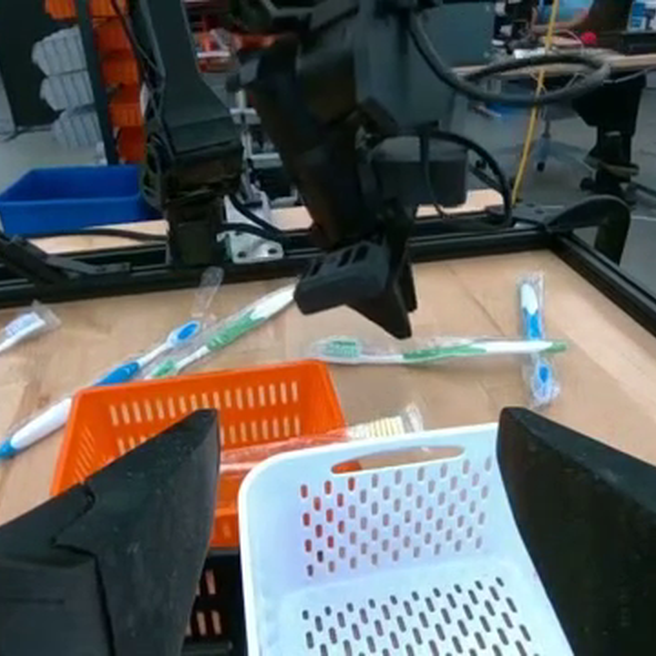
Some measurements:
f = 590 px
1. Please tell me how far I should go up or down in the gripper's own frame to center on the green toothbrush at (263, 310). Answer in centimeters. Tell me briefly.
Move 11.1 cm down.
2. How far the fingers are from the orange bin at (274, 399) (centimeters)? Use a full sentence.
Right now, the orange bin at (274, 399) is 26.3 cm from the gripper tips.
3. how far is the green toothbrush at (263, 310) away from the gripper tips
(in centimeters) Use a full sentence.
The distance from the fingertips to the green toothbrush at (263, 310) is 41.4 cm.
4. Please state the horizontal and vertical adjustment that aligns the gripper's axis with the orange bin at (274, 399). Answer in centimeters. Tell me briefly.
The gripper should go 2.7 cm left and 11.5 cm down.
